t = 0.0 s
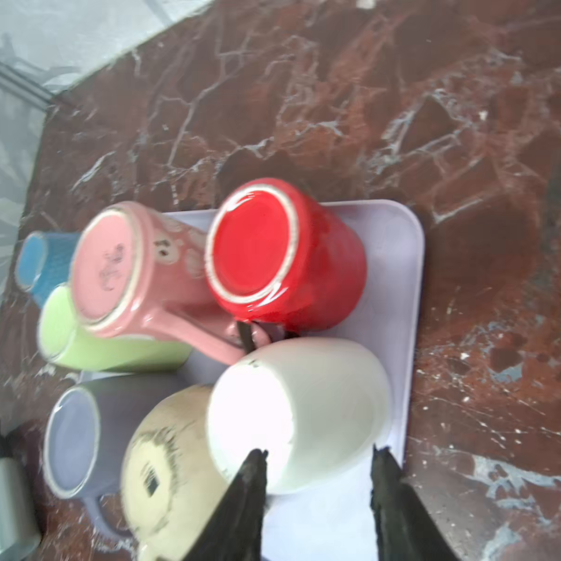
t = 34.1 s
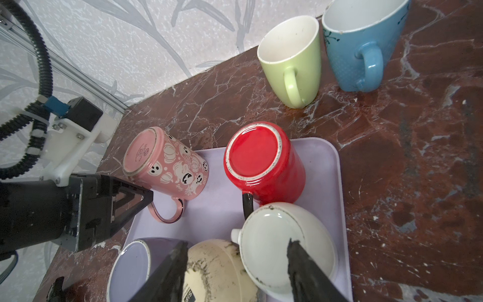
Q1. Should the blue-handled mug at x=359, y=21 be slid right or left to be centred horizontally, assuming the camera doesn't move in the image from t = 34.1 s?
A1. left

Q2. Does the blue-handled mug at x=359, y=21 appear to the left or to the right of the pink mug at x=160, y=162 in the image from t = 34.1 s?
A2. right

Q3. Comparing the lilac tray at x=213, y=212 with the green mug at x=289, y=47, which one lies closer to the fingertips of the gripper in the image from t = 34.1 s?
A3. the lilac tray

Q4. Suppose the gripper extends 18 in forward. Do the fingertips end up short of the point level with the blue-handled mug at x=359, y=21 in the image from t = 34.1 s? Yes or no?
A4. no

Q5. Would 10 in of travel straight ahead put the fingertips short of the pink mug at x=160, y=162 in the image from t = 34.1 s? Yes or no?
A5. no

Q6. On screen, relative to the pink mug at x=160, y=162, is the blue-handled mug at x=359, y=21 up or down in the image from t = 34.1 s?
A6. up

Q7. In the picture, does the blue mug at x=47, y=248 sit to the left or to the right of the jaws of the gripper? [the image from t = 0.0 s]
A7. left

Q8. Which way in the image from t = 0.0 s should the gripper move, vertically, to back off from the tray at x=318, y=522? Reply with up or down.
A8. up

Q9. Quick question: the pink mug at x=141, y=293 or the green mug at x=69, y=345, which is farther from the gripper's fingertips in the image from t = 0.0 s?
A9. the green mug

